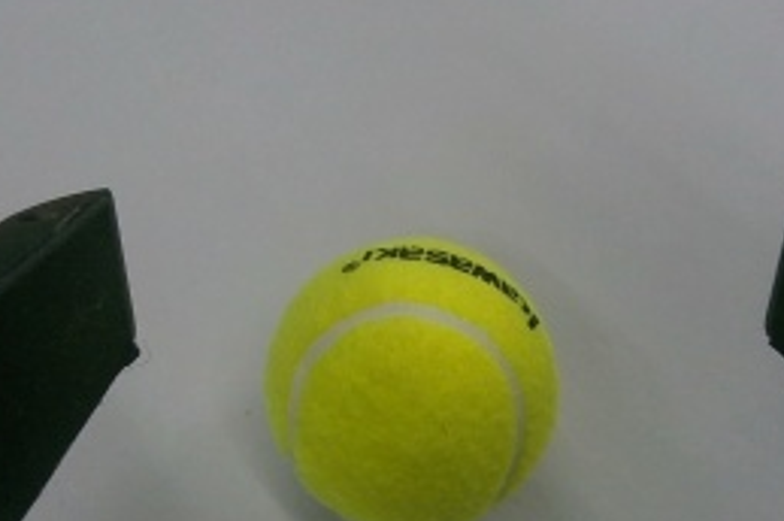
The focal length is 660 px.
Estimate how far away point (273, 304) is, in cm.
20.4
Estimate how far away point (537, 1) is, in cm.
26.9
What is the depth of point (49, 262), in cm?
7.1
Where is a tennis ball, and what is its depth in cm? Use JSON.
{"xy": [413, 377], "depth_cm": 12.5}
